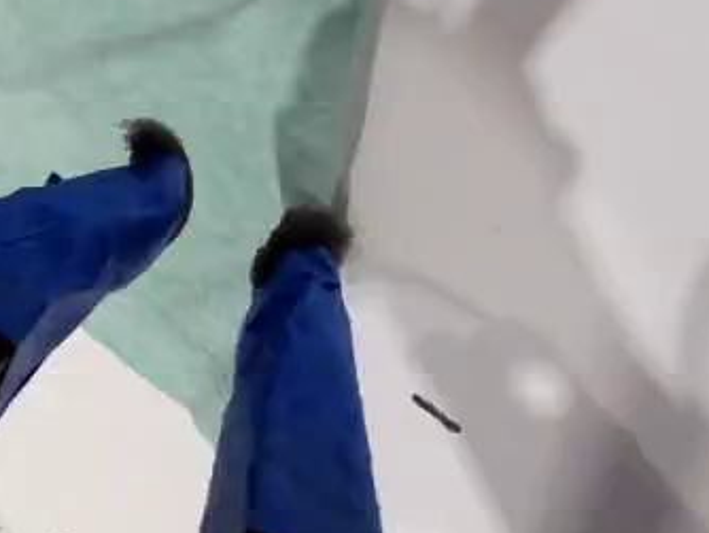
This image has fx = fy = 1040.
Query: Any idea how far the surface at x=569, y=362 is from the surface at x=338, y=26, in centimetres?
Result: Close to 10.2 cm.
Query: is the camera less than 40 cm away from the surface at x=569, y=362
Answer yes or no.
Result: yes
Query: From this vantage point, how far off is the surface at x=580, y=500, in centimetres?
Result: 26.6 cm, roughly.
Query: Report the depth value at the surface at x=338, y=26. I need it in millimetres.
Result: 268 mm, roughly.
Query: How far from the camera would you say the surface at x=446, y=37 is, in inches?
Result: It's about 10.2 in away.
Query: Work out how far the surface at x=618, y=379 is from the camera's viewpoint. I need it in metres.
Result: 0.257 m, roughly.
